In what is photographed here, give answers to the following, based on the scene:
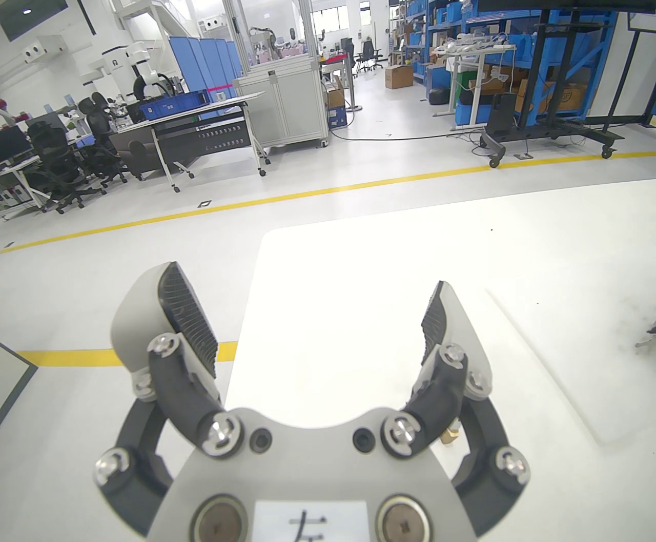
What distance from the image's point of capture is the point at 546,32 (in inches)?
60.20

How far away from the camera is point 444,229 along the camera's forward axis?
424mm

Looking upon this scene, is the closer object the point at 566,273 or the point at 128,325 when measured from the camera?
the point at 128,325

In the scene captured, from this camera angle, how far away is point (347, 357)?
0.294 metres

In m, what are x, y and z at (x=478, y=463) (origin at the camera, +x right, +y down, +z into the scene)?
(0.046, 0.055, 0.066)

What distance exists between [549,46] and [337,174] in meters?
2.089

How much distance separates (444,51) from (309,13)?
1.503m

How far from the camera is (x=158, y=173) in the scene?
343.5 centimetres

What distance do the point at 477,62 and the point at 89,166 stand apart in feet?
17.031

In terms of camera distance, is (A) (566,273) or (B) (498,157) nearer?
(A) (566,273)

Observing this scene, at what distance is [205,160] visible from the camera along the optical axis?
335.4 cm

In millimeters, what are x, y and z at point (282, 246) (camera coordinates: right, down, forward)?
(-68, -46, 463)

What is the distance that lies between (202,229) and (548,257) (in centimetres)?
213.0

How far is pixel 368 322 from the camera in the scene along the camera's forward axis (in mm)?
323

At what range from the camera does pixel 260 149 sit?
2809 mm

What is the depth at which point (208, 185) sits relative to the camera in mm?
2666

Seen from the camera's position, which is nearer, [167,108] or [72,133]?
[167,108]

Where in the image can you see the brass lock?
(451, 436)
